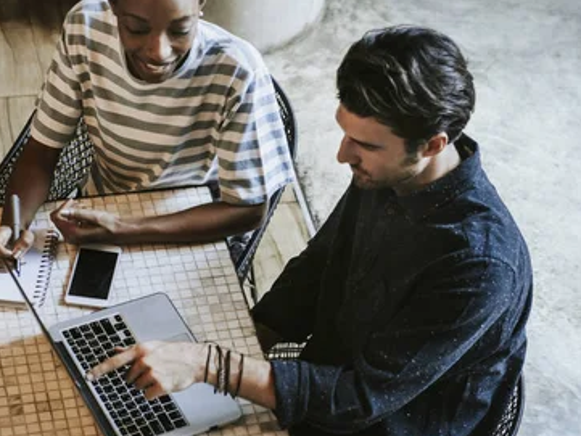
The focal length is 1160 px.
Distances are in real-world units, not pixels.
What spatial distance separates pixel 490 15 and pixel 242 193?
7.84 ft

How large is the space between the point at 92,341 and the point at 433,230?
589 millimetres

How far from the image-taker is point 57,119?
7.62ft

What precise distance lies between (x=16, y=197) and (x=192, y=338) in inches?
17.6

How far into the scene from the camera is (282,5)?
391cm

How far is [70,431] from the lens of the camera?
180 cm

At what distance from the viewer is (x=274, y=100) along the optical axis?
227 cm

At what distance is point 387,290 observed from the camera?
193cm

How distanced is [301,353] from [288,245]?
1.16m

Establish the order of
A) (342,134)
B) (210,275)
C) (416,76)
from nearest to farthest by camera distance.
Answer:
(416,76) < (210,275) < (342,134)

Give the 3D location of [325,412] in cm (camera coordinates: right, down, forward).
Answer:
(6, 31, 182)

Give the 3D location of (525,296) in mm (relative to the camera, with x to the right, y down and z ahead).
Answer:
(382, 128, 1874)

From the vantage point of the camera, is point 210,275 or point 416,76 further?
point 210,275

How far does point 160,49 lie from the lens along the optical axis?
211 cm

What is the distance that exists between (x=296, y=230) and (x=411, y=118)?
161 cm

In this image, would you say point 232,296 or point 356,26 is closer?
point 232,296

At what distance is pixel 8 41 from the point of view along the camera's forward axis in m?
3.92

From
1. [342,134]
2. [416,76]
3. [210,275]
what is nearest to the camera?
[416,76]

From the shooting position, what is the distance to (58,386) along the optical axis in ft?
6.14

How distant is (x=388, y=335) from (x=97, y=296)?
532mm

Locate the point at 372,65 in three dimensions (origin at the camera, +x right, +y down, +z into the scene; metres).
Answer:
(0.13, -0.24, 1.79)

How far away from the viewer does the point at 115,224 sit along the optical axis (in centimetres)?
211
